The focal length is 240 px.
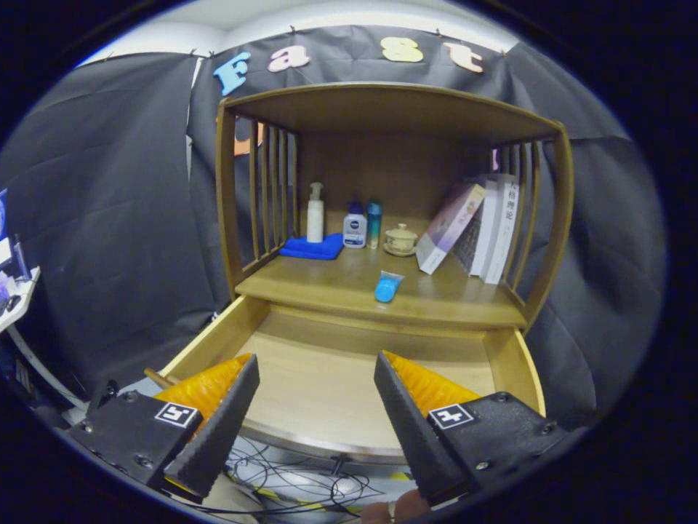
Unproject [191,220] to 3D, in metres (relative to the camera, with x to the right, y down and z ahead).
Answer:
(-0.769, -0.250, 0.976)

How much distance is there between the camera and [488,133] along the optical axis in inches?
14.79

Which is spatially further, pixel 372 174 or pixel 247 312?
pixel 372 174

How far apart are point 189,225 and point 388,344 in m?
1.082

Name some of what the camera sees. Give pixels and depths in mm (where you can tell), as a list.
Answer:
- small blue tube (387,287): 374 mm
- blue cloth (312,247): 565 mm
- white pump bottle (315,213): 620 mm
- floor (294,484)
- lidded cup (400,239): 580 mm
- countertop (323,284): 434 mm

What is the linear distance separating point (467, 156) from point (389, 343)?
0.579 metres

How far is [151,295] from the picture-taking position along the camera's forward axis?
2.649 ft

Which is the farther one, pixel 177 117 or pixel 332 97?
pixel 177 117

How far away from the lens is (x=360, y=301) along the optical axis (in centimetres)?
38.3

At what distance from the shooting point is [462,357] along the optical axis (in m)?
0.407

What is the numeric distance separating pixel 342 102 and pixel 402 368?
0.440 m

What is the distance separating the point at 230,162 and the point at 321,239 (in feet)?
1.183

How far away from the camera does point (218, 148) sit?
0.980 ft

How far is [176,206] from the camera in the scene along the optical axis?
2.873 feet

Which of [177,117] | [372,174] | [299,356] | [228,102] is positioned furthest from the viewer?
[177,117]

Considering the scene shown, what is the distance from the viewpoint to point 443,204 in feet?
1.936

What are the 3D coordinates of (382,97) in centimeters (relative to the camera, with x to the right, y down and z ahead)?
(6.5, -30.5, 29.4)

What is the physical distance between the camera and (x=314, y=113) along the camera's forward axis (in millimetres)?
384
